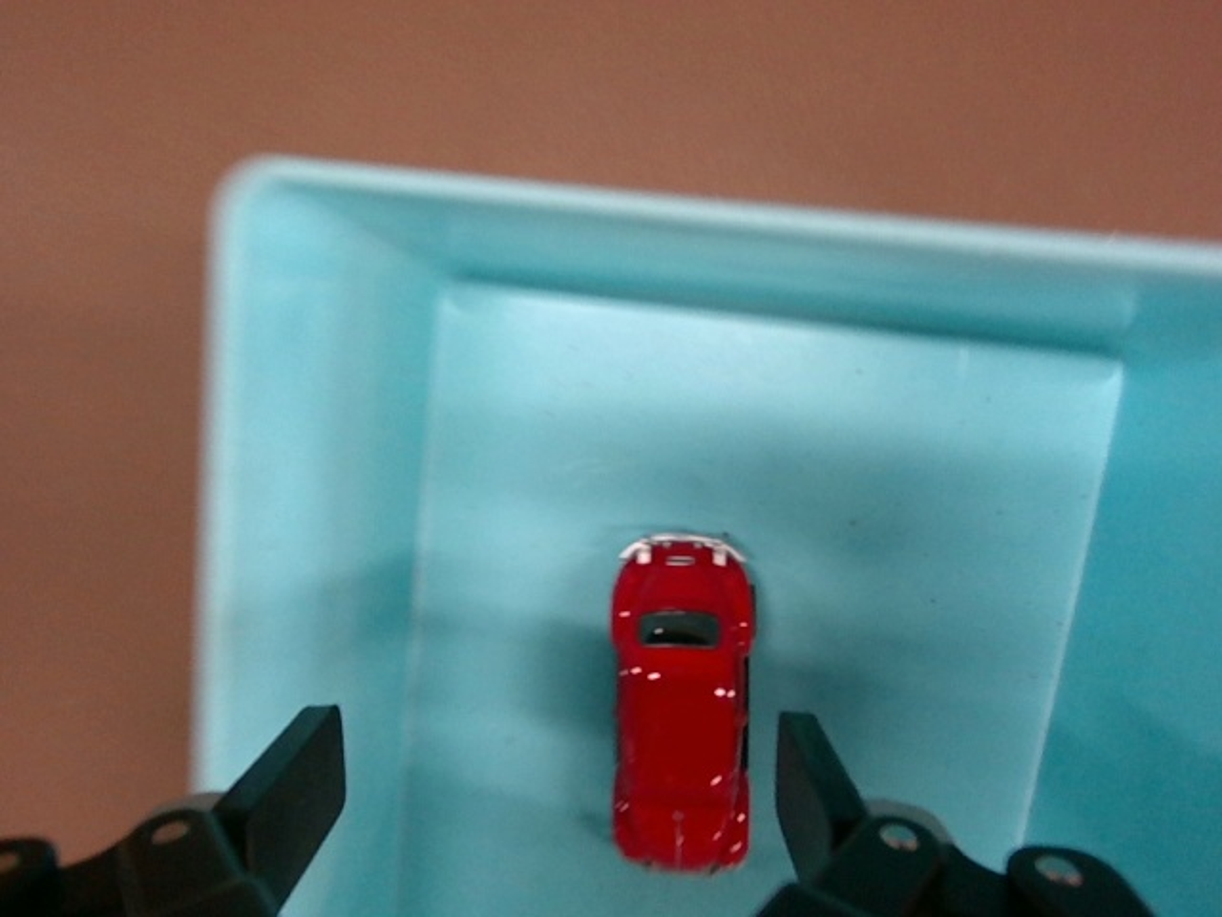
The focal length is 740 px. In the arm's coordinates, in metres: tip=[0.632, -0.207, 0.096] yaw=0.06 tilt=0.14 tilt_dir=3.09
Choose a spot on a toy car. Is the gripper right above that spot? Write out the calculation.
Toy car: at (684, 597)
Going straight down, the gripper lands at: (606, 636)
Gap right in the picture ≈ 0.024 m
Gap up in the picture ≈ 0.012 m
Picture right, in the arm's axes = (cos(yaw), sin(yaw)) = (cos(0.06), sin(0.06)) = (0.998, 0.060)
Picture up, in the arm's axes = (-sin(yaw), cos(yaw)) = (-0.060, 0.998)
Move = gap right × picture right + gap up × picture up = 0.024 × (0.998, 0.060) + 0.012 × (-0.060, 0.998) = (0.023, 0.013) m
Goal = tip + move = (0.632, -0.207) + (0.023, 0.013) = (0.655, -0.194) m
Distance to move = √(0.023² + 0.013²) = 0.026 m
Lined up (within 0.02 m)? 0.026 ≥ 0.02, so no
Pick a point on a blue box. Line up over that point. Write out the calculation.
Blue box: at (948, 430)
Going straight down, the gripper lands at: (606, 636)
Gap right in the picture ≈ 0.107 m
Gap up in the picture ≈ 0.061 m
Picture right, in the arm's axes = (cos(yaw), sin(yaw)) = (cos(0.06), sin(0.06)) = (0.998, 0.060)
Picture up, in the arm's axes = (-sin(yaw), cos(yaw)) = (-0.060, 0.998)
Move = gap right × picture right + gap up × picture up = 0.107 × (0.998, 0.060) + 0.061 × (-0.060, 0.998) = (0.103, 0.067) m
Goal = tip + move = (0.632, -0.207) + (0.103, 0.067) = (0.735, -0.140) m
Distance to move = √(0.103² + 0.067²) = 0.123 m
Lined up before the move (within 0.02 m)? 0.123 ≥ 0.02, so no
